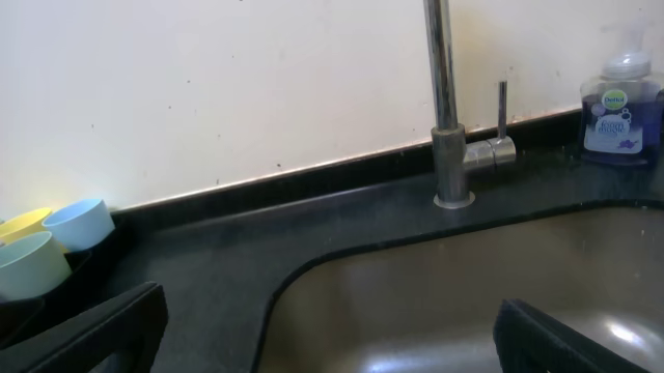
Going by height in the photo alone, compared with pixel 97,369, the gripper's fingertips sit higher.
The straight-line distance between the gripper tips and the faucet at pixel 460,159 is 0.35 m.
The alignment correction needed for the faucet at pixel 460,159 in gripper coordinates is 0.15 m right and 0.08 m down.
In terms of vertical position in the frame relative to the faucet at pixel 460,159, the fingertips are further down.
